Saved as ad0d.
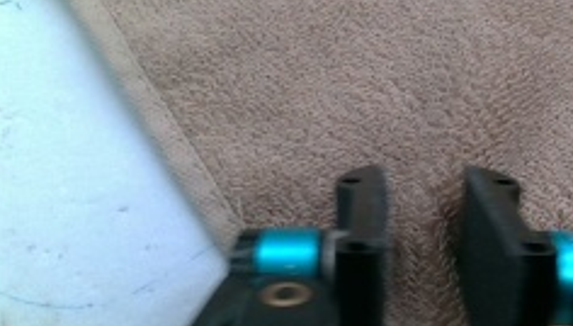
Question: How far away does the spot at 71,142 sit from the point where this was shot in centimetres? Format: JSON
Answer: {"estimate_cm": 12.9}

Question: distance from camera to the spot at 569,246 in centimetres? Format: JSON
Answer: {"estimate_cm": 7.2}

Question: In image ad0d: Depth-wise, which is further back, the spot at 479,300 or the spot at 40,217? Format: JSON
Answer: {"estimate": "spot at 40,217"}

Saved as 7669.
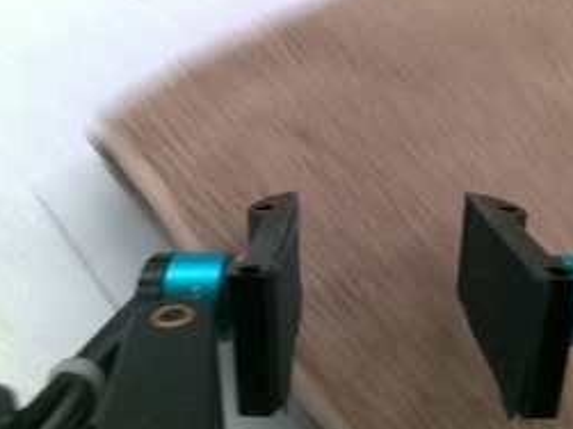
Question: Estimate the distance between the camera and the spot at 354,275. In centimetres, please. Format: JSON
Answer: {"estimate_cm": 13.0}

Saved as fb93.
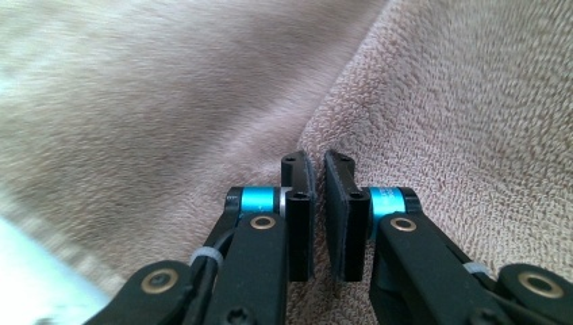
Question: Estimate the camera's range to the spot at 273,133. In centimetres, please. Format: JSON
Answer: {"estimate_cm": 12.0}

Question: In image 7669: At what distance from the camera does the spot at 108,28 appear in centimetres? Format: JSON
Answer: {"estimate_cm": 19.6}

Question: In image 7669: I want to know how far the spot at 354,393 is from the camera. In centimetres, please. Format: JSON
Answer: {"estimate_cm": 10.9}

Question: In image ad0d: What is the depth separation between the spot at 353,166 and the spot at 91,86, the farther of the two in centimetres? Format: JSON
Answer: {"estimate_cm": 3.4}

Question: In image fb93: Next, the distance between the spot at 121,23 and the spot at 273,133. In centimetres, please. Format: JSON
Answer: {"estimate_cm": 10.5}

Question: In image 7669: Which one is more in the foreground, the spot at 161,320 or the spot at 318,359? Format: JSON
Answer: {"estimate": "spot at 161,320"}

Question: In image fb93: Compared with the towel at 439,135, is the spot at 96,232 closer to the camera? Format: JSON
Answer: {"estimate": true}

